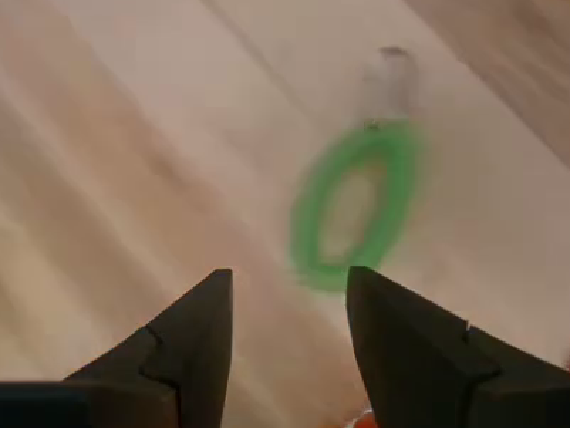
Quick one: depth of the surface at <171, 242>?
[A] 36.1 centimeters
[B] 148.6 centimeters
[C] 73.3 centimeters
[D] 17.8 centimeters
[D] 17.8 centimeters
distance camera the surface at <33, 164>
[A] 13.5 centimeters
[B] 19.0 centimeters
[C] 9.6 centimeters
[B] 19.0 centimeters
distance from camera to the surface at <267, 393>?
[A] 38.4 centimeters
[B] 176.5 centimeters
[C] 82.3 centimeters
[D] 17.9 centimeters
[D] 17.9 centimeters
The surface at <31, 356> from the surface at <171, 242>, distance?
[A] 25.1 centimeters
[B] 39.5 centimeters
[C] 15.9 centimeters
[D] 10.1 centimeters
[D] 10.1 centimeters
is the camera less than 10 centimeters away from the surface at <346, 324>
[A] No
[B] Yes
[A] No
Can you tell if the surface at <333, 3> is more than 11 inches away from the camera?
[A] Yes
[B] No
[B] No
